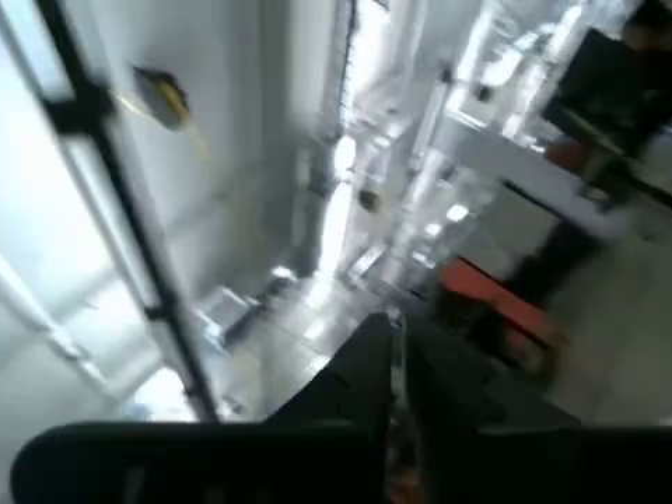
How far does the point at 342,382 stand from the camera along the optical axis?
0.229 ft

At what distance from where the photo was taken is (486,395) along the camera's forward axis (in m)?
0.07

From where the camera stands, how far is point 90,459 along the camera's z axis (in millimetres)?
34

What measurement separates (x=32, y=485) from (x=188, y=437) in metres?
0.01

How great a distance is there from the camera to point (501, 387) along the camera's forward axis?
0.07m

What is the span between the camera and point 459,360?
0.08m

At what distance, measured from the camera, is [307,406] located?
0.06m

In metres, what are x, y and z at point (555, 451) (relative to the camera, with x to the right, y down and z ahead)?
(0.022, 0.020, 0.043)

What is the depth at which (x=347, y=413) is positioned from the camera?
0.06 metres

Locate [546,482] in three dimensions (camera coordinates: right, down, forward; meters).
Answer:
(0.021, 0.023, 0.044)

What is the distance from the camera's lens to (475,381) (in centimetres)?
7.0

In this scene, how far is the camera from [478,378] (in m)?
0.07

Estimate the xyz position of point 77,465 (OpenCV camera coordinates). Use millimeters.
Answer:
(-19, 16, 34)
